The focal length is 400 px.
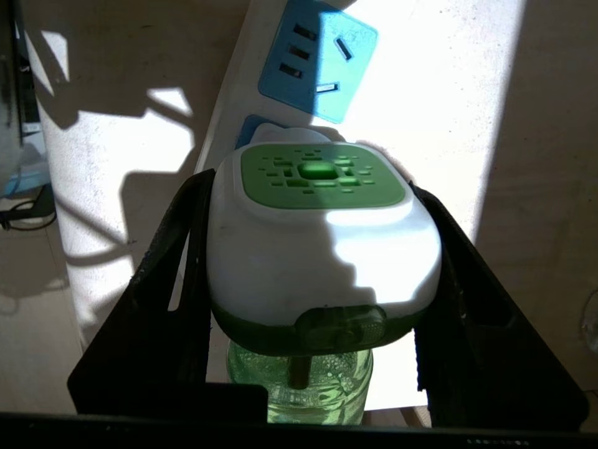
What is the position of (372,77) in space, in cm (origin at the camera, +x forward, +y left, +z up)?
(19.0, -3.4, 6.9)

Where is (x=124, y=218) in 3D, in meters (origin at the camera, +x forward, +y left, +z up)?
(0.198, 0.087, 0.003)

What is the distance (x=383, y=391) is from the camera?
245mm

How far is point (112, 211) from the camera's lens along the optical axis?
0.647ft

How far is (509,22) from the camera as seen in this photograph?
198 mm

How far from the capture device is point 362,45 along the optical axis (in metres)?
0.184

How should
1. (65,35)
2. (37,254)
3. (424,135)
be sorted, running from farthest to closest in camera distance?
(37,254), (424,135), (65,35)

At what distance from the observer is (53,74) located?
17.3cm

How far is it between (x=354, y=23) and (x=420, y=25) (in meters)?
0.033

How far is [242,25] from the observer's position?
0.178m

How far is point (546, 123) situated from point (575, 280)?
102 millimetres

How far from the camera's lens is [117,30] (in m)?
0.171

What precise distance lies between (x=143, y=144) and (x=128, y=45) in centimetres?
4.4

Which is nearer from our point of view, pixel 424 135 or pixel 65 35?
pixel 65 35

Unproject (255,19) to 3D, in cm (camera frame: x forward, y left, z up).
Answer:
(17.2, 1.9, 8.8)

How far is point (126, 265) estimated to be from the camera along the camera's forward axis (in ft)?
0.670

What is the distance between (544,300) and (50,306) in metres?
1.094

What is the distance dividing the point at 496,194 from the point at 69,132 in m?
0.222

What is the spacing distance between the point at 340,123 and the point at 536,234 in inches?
5.40

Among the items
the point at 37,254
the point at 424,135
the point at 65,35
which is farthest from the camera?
the point at 37,254

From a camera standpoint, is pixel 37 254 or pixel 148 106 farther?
pixel 37 254

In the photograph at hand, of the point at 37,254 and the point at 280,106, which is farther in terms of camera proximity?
the point at 37,254

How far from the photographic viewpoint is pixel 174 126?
190 mm
